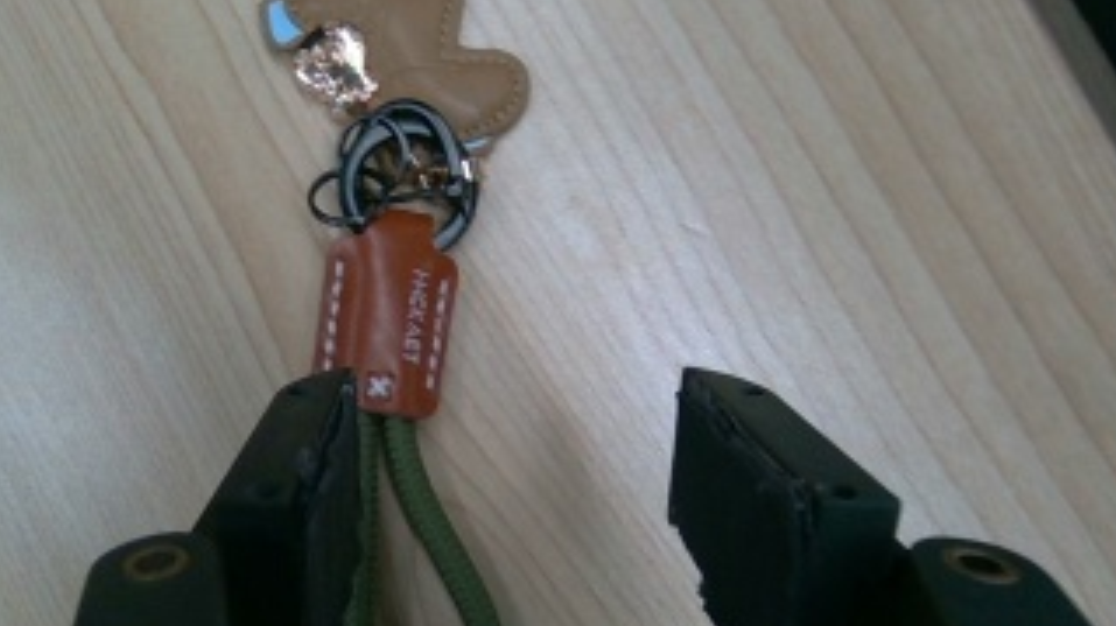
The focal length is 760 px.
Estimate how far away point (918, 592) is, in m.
0.065
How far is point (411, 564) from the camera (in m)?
0.154
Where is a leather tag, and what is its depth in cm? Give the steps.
Location: (390, 288)
Edge pixels: (372, 409), (400, 212)
Span in the image = √((400 − 372)² + (409 − 212)²) = 199 px
Real span ≈ 3.8 cm
Depth = focal length × real span ÷ span in the image = 760 × 3.8 ÷ 199 = 14.5 cm
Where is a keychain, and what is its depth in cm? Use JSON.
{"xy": [432, 96], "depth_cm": 15.3}
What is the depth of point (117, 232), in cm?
15.9
